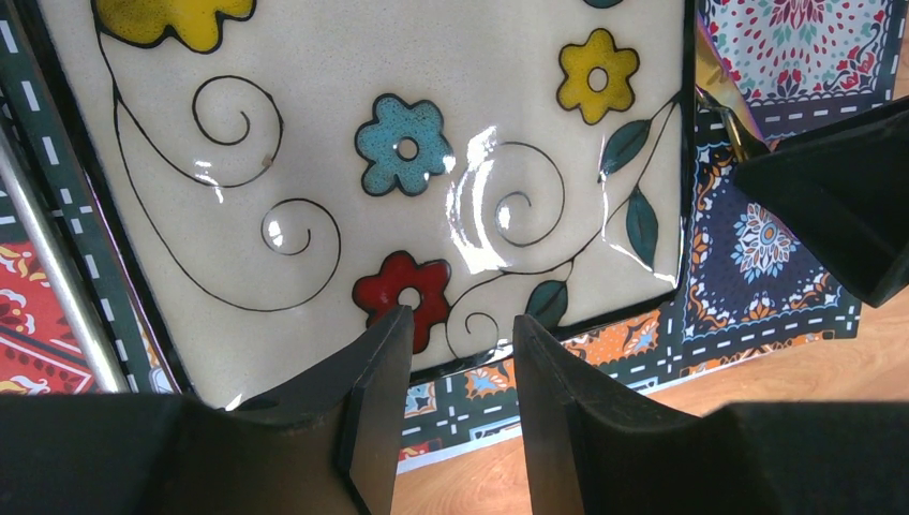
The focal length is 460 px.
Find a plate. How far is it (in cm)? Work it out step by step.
Location: (368, 156)
Endpoints: (113, 202), (686, 202)
Span in pixels = 686 - 113 = 573 px
True span ≈ 21.2 cm
Depth = focal length · true span / span in pixels = 460 · 21.2 / 573 = 17.0 cm
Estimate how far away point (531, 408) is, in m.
0.103
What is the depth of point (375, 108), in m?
0.160
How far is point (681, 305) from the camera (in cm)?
23.7
